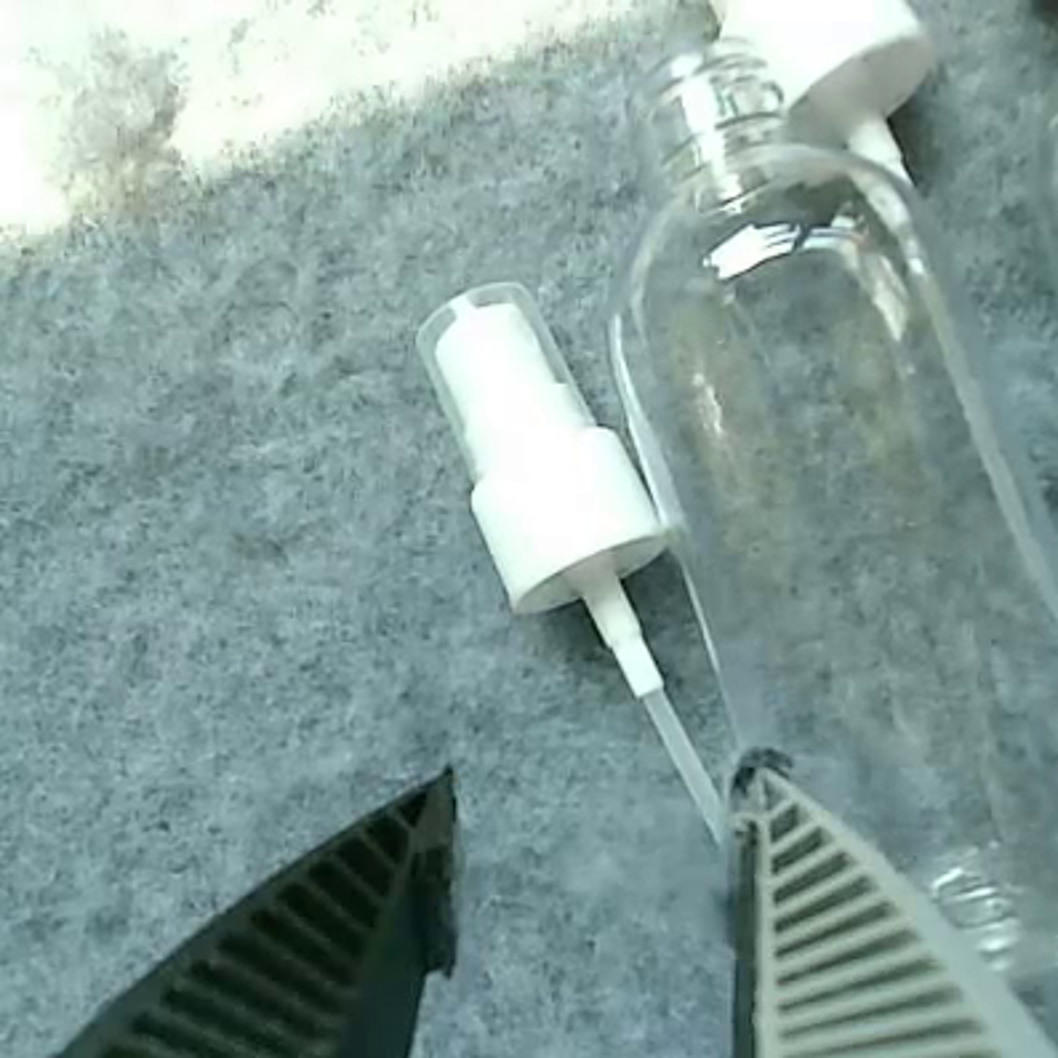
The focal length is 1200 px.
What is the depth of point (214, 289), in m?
0.186
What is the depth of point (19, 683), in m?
0.191
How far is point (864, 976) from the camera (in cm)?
9.3
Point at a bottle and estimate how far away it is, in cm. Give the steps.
Position in the image: (883, 587)
Edge pixels: (684, 54), (1017, 973)
Apparent size = sqrt((1017 - 684)**2 + (973 - 54)**2) = 977 px
Physical size ~ 12.3 cm
Depth = focal length * physical size / apparent size = 1200 * 12.3 / 977 = 15.1 cm
